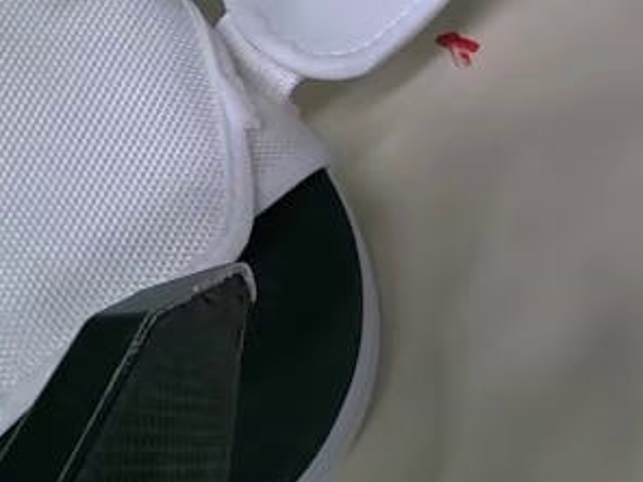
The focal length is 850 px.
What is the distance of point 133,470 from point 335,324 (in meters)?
0.126

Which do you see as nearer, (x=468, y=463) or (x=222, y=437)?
(x=222, y=437)

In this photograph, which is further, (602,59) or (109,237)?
(602,59)

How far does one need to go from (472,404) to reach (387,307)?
1.30 inches

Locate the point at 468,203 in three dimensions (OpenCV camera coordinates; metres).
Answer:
(0.040, -0.010, 0.227)

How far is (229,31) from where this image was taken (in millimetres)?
194

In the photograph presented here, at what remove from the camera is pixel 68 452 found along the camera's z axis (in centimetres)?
6.8

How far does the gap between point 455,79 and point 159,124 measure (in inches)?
3.79

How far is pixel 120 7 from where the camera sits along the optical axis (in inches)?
7.52

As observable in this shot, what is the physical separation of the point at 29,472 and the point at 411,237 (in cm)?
16.5

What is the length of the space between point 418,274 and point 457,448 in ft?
0.150

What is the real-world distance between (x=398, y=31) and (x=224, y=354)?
0.356ft

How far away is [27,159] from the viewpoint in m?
0.185

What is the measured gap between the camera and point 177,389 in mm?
85

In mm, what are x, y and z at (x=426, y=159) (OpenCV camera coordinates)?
(30, -23, 234)

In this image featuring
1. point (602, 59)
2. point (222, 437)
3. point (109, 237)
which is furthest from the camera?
point (602, 59)

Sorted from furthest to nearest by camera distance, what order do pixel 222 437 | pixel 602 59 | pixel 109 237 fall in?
pixel 602 59, pixel 109 237, pixel 222 437

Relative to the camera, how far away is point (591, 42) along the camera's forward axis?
0.809 feet

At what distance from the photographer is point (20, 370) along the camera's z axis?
0.582 feet

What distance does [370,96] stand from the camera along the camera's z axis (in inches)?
9.68

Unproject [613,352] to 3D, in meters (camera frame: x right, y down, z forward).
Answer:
(0.072, 0.028, 0.202)

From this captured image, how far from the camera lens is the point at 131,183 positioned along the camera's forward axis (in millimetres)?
185

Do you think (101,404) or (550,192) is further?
(550,192)
